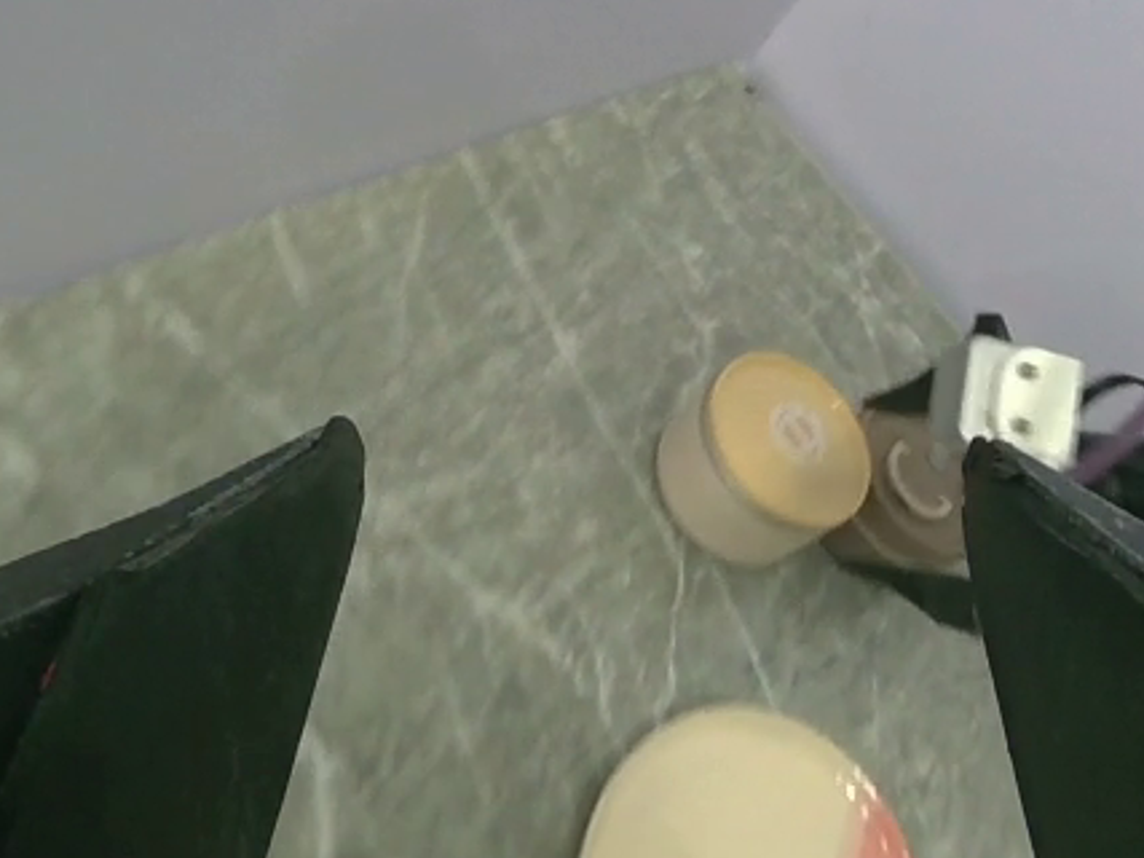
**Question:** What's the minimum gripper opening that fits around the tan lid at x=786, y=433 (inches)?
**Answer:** about 4.5 inches

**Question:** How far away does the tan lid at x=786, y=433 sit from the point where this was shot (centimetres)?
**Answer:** about 63.0 centimetres

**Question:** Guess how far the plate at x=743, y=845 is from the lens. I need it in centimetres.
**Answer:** about 53.7 centimetres

